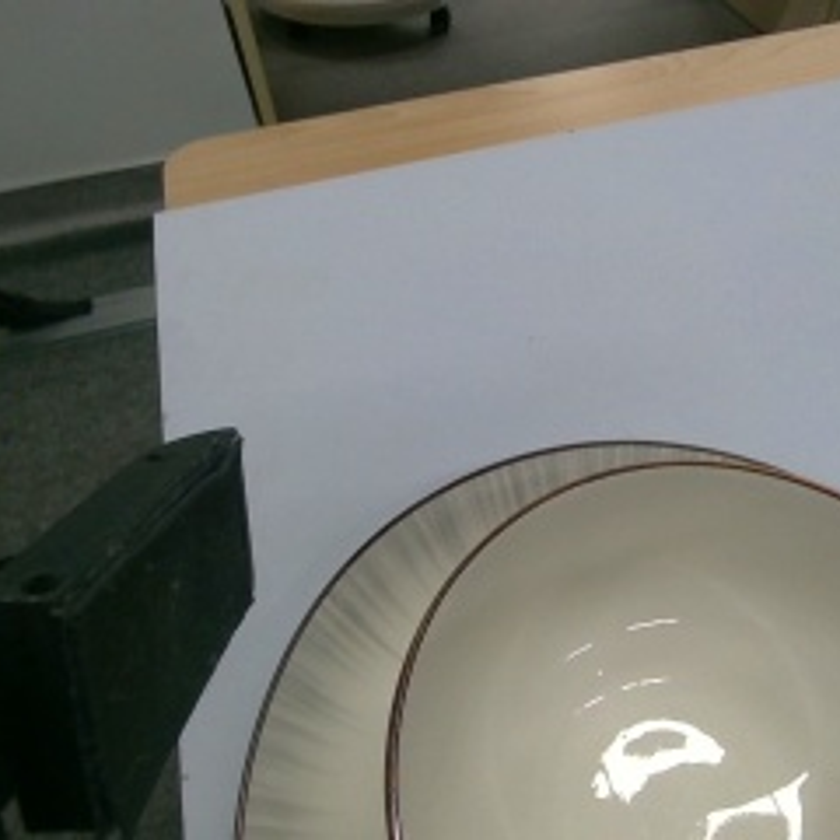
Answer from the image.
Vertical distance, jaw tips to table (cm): 11.2
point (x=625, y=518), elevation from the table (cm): 1.9
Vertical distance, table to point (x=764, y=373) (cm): 0.0
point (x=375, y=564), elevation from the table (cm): 2.8
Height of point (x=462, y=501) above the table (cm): 2.8
